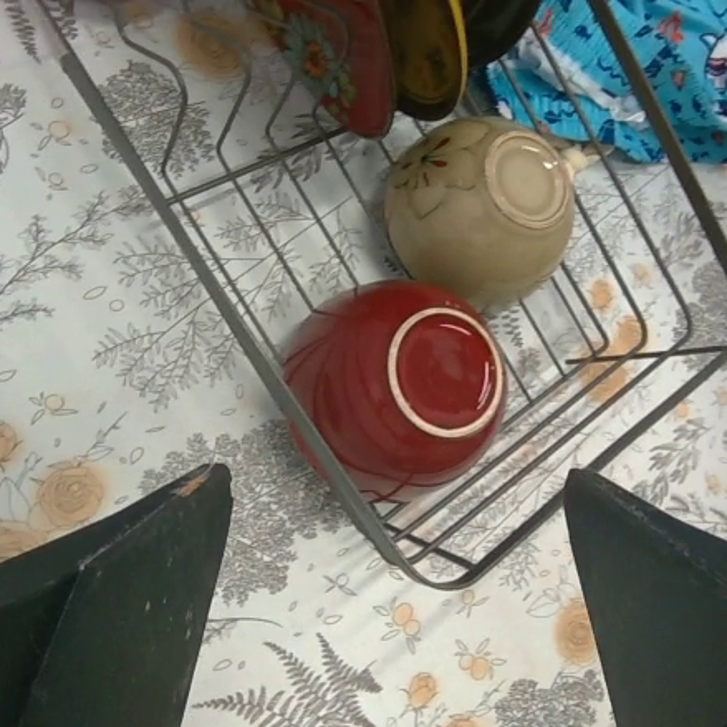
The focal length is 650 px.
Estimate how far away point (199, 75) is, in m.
0.350
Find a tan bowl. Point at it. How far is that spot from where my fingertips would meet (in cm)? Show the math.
Where the fingertips would meet: at (396, 482), depth ≈ 14.9 cm
Tan bowl: at (479, 197), depth ≈ 32.2 cm
Forward = object depth − fingertip depth = 32.2 − 14.9 = 17.3 cm
Right of the fingertips ≈ 3.9 cm
Down from the fingertips ≈ -12.0 cm
Distance = √(forward² + right² + down²) = √(17.3² + 3.9² + (-12.0)²) = 21.4 cm
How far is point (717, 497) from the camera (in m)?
0.483
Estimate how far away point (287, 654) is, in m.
0.333
